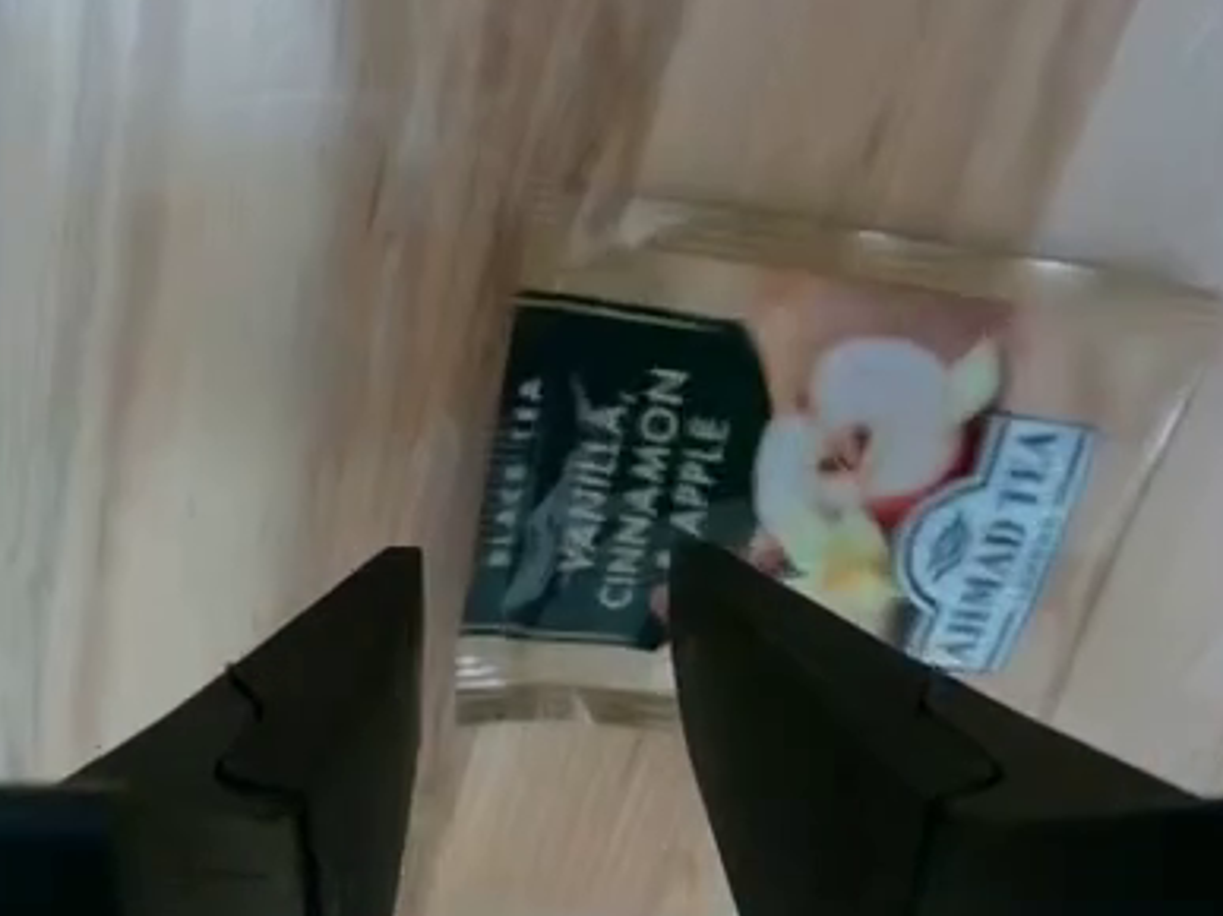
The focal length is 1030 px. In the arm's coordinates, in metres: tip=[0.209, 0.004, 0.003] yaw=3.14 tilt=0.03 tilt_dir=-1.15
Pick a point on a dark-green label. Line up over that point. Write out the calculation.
Dark-green label: at (633, 405)
Going straight down, the gripper lands at: (548, 548)
Gap right in the image ~ 0.009 m
Gap up in the image ~ 0.018 m
Image right, in the arm's axes = (cos(yaw), sin(yaw)) = (cos(3.14), sin(3.14)) = (-1.000, 0.002)
Image up, in the arm's axes = (-sin(yaw), cos(yaw)) = (-0.002, -1.000)
Move = gap right * image right + gap up * image up = 0.009 * (-1.000, 0.002) + 0.018 * (-0.002, -1.000) = (-0.009, -0.018) m
Goal = tip + move = (0.209, 0.004) + (-0.009, -0.018) = (0.200, -0.014) m
Distance to move = sqrt((-0.009)**2 + (-0.018)**2) = 0.02012 m
Already lined up (within 0.02 m)? 0.02012 >= 0.02, so no
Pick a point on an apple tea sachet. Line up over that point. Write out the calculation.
Apple tea sachet: at (873, 405)
Going straight down, the gripper lands at: (548, 548)
Gap right in the image ~ 0.036 m
Gap up in the image ~ 0.018 m
Image right, in the arm's axes = (cos(yaw), sin(yaw)) = (cos(3.14), sin(3.14)) = (-1.000, 0.002)
Image up, in the arm's axes = (-sin(yaw), cos(yaw)) = (-0.002, -1.000)
Move = gap right * image right + gap up * image up = 0.036 * (-1.000, 0.002) + 0.018 * (-0.002, -1.000) = (-0.036, -0.018) m
Goal = tip + move = (0.209, 0.004) + (-0.036, -0.018) = (0.173, -0.014) m
Distance to move = sqrt((-0.036)**2 + (-0.018)**2) = 0.040 m
Already lined up (within 0.02 m)? 0.040 >= 0.02, so no
